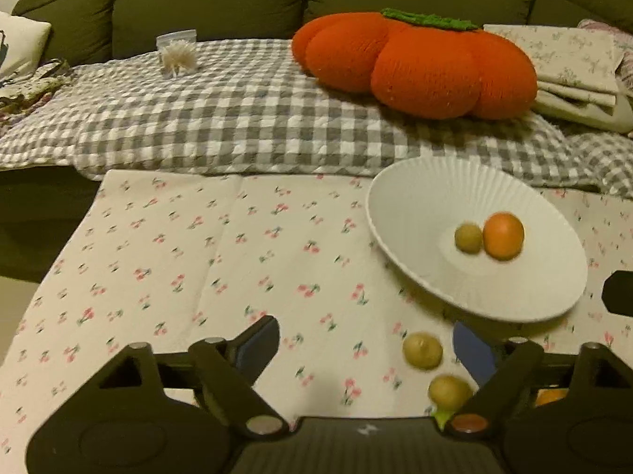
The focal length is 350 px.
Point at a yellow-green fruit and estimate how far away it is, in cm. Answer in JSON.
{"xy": [468, 237], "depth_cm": 30.2}
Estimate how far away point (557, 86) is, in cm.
51.7
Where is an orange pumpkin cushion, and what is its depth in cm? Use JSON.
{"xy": [426, 72], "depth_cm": 34.1}
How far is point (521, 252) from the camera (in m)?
0.310
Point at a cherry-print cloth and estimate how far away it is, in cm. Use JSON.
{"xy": [172, 260], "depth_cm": 27.1}
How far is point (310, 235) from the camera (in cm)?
31.0
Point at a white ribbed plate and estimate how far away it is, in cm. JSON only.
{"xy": [418, 201], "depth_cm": 32.5}
